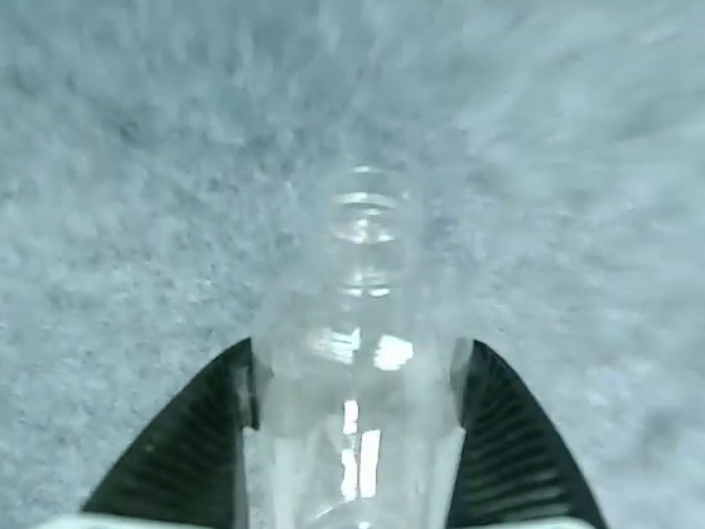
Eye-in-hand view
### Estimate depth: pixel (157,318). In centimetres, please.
15.8

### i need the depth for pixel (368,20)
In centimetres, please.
11.3

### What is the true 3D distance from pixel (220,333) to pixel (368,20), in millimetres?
91

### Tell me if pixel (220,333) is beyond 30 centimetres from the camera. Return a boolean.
False

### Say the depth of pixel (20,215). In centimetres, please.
14.6

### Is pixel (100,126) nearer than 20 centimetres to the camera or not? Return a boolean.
True

